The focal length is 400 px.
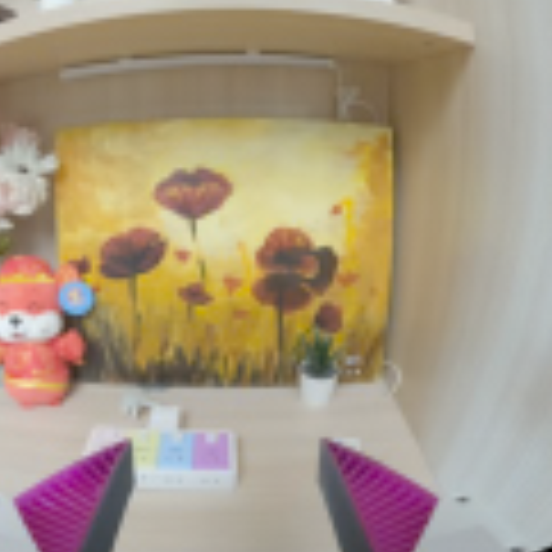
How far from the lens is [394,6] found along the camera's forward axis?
0.389m

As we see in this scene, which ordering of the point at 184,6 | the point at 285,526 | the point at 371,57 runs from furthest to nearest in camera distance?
the point at 371,57, the point at 285,526, the point at 184,6

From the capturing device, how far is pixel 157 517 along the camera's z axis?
47.1 centimetres

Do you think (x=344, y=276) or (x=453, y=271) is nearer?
(x=453, y=271)

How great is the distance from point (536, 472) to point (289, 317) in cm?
52.2

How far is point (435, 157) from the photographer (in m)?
0.580

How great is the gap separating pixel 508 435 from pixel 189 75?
77.7 cm

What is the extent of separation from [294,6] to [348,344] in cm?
60.4

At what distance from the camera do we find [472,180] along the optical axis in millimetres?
488

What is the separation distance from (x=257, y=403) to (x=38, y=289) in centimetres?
45.7

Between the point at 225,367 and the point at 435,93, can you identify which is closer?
the point at 435,93

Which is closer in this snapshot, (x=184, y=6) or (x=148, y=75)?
(x=184, y=6)

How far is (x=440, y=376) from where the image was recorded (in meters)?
0.582

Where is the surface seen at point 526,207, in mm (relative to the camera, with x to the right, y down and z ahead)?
(287, -78, 379)

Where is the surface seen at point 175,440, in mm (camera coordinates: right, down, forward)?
(-149, 253, 564)

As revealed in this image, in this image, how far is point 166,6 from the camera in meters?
0.362

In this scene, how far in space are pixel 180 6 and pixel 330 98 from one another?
1.344ft

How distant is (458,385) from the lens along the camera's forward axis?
52.6 cm

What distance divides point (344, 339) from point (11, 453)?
0.663 meters

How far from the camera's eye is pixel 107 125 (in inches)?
25.45

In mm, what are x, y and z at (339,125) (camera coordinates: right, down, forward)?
(122, -273, 686)

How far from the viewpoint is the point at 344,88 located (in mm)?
703

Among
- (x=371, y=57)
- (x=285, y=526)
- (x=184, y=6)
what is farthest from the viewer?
(x=371, y=57)
